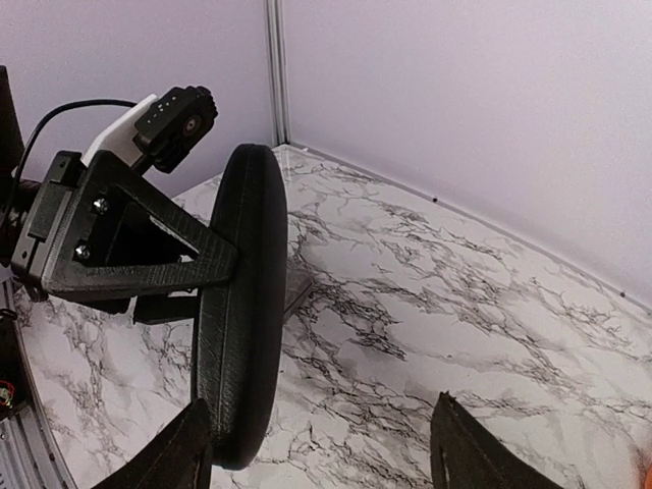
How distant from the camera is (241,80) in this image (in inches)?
29.59

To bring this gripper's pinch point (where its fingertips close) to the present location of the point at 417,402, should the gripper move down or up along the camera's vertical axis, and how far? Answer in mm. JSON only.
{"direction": "down", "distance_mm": 123}

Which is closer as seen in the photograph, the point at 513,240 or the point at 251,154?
the point at 251,154

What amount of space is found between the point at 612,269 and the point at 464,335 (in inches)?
13.17

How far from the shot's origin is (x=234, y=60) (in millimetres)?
714

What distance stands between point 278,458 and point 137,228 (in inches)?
10.37

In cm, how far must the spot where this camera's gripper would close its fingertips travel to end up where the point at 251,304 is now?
5.4

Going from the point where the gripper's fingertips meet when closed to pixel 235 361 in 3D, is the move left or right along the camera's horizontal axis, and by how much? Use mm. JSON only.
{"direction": "left", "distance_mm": 31}

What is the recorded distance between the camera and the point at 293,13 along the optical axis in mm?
686

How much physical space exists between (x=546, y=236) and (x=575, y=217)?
2.67 inches

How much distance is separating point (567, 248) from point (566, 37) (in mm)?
351

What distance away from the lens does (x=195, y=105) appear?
19.0 centimetres

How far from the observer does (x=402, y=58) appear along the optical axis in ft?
1.89

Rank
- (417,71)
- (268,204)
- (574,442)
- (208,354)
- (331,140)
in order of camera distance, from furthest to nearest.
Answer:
(331,140) → (417,71) → (574,442) → (268,204) → (208,354)

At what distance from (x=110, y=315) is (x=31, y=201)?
352 mm

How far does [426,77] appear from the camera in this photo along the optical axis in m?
0.56

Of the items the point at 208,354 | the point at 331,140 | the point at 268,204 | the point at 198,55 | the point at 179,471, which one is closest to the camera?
the point at 179,471

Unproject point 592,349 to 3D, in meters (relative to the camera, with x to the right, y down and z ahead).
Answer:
(0.378, 0.148, 0.365)

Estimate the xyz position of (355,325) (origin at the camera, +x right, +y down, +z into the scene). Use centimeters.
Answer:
(4.7, 10.5, 43.3)

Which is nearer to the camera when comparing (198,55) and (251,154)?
(251,154)

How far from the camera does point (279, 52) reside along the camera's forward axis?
76.6cm

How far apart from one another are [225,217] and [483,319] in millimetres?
400

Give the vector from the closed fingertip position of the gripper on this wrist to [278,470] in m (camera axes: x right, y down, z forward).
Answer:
(-0.039, 0.171, 0.200)

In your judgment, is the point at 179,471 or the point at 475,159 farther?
the point at 475,159

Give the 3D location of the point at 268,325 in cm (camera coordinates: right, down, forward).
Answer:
(-1.9, 3.2, 13.2)

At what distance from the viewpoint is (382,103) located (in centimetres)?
65.9

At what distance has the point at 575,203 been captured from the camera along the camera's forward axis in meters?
0.47
